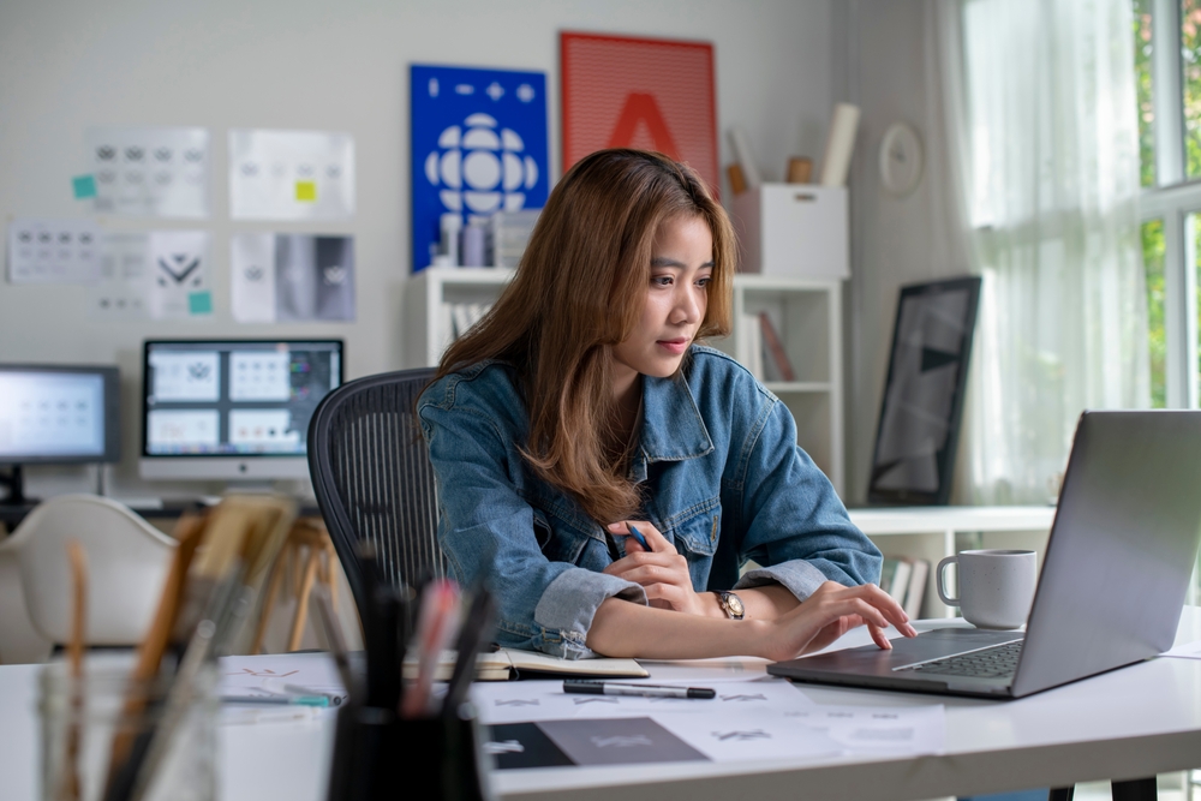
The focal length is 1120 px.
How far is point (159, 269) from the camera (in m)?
3.352
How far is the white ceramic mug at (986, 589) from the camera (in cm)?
116.1
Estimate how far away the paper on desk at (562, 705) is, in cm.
82.8
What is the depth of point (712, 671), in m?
0.976
